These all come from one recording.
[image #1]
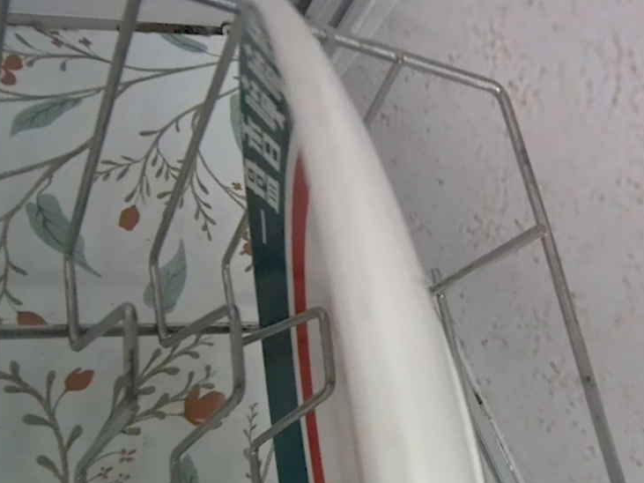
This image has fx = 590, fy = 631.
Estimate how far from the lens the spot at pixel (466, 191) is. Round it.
about 0.35 m
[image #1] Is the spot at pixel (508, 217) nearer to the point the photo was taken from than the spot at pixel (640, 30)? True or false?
false
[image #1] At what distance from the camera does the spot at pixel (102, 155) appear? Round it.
about 0.28 m
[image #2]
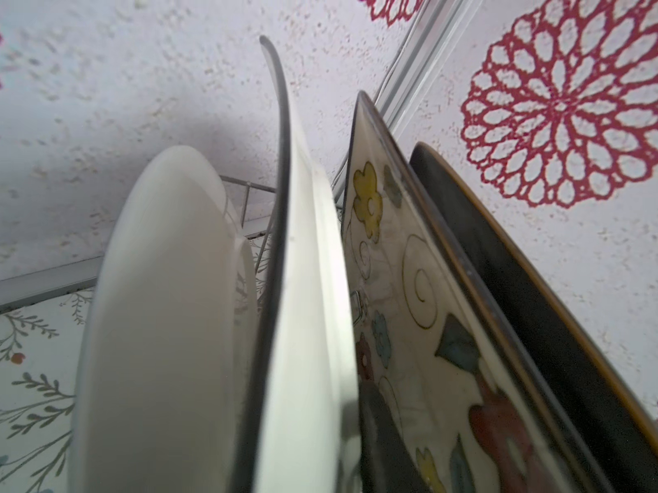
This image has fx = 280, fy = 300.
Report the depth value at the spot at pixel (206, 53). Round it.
about 0.22 m
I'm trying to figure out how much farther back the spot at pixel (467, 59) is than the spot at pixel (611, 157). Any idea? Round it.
about 0.06 m
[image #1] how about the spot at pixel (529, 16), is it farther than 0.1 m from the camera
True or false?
true
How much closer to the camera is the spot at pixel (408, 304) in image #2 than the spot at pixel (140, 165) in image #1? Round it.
0.15 m
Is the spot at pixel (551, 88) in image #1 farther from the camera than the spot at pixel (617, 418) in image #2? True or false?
true
